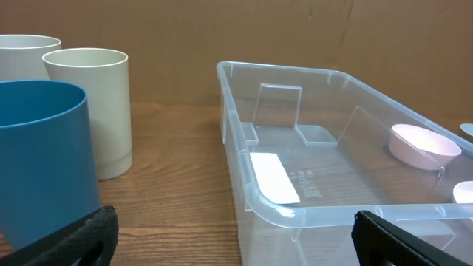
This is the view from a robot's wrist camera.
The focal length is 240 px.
**Question:** Estimate how much forward motion is left before the fingertips draw even with the blue cup.
**Answer:** 8.2 cm

**Question:** Would the gripper still be short of the container at x=318, y=171 after advancing 52 cm in the direction it points?
**Answer:** Nope

**Question:** How far must I translate sideways so my jaws align with the container at x=318, y=171?
**Answer:** Right 13.7 cm

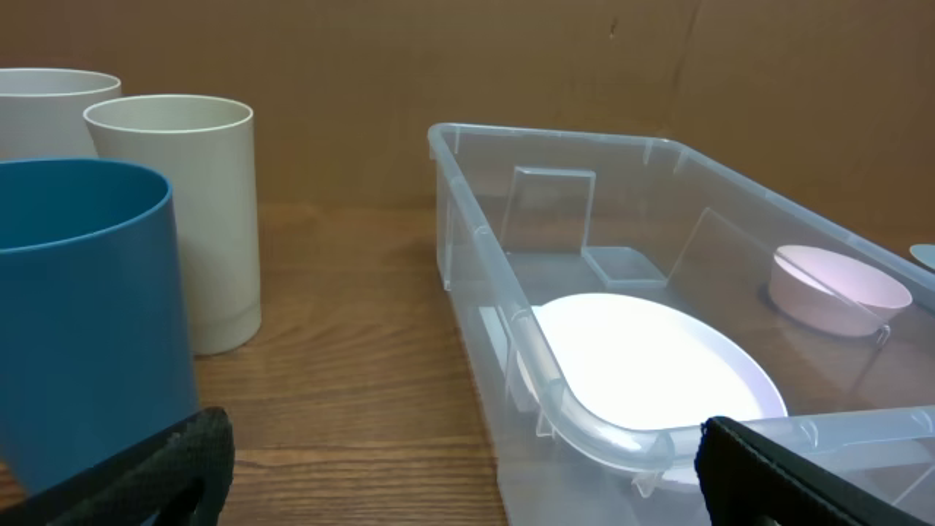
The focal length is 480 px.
**Question:** Estimate how much forward motion is left before the fingertips draw even with the blue cup.
**Answer:** 8.2 cm

**Question:** How far must I translate sideways so my jaws align with the blue cup?
**Answer:** Left 15.0 cm

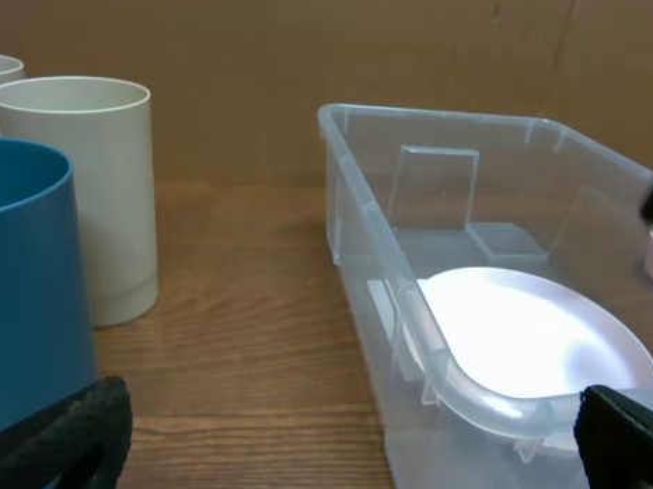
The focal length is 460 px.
**Question:** Estimate how much forward motion is left before the fingertips draw even with the container at x=465, y=189.
**Answer:** 39.2 cm

**Question:** How far must I translate sideways so my jaws align with the container at x=465, y=189?
**Answer:** Right 11.6 cm

